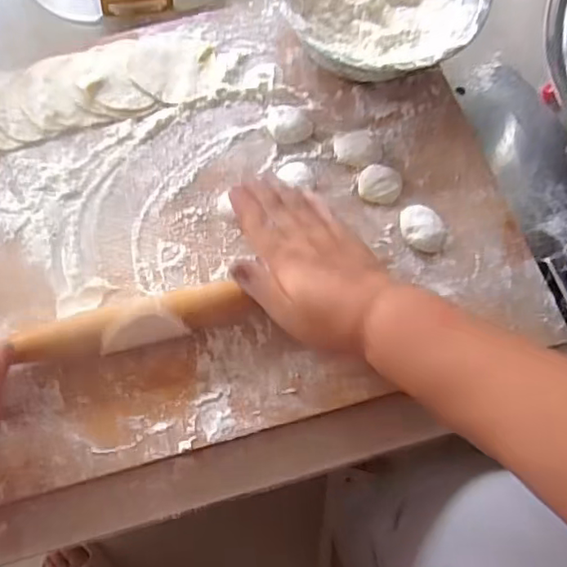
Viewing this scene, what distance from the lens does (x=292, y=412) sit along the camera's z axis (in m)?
0.394

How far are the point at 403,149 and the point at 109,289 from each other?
0.260 m

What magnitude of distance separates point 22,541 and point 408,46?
482 millimetres

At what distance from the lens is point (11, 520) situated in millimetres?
350

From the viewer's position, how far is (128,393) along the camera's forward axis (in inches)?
14.89

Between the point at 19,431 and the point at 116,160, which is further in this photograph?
the point at 116,160

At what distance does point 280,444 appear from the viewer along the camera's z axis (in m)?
0.403

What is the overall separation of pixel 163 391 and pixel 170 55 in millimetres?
284

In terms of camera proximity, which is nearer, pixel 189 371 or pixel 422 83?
pixel 189 371

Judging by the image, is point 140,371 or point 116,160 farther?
point 116,160

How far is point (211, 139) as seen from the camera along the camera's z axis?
465 millimetres

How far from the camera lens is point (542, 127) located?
53.0 cm

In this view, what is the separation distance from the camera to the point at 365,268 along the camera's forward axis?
0.384 meters

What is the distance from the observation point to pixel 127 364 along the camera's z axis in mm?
386

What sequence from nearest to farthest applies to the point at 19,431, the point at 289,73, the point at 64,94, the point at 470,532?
the point at 19,431 < the point at 470,532 < the point at 64,94 < the point at 289,73

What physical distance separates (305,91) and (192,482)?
0.329 metres

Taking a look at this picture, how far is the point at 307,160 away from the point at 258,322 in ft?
0.461

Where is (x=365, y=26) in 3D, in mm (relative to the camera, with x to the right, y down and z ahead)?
(60, -204, 501)

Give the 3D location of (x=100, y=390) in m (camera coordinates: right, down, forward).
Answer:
(-0.132, 0.077, 0.376)

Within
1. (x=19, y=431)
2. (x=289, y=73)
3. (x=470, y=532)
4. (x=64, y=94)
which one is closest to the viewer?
(x=19, y=431)

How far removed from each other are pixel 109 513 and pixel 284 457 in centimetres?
13.5

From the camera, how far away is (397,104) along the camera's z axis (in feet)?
1.644

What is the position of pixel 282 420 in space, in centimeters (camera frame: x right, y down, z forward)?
(-0.2, 9.8, 39.1)
